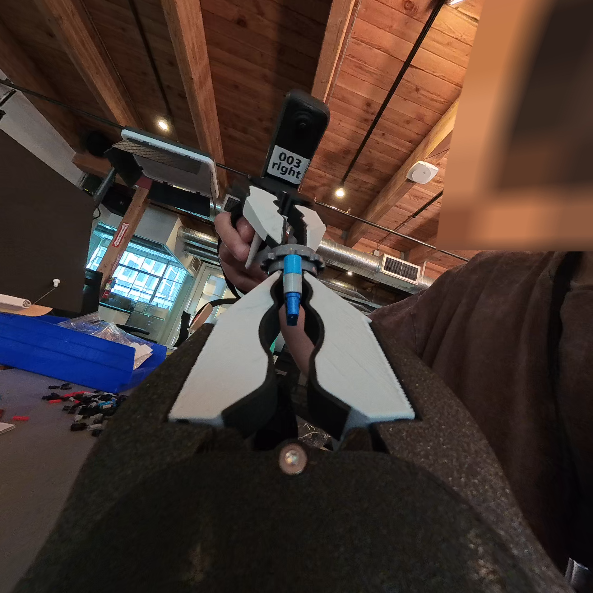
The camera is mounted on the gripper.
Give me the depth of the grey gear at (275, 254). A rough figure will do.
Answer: Maybe 14 cm.
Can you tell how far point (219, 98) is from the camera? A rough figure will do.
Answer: That's 291 cm.
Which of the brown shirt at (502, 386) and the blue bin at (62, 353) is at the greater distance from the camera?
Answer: The blue bin.
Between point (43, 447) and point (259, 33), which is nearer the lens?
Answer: That would be point (43, 447).
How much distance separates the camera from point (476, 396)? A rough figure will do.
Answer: 26 cm, roughly.
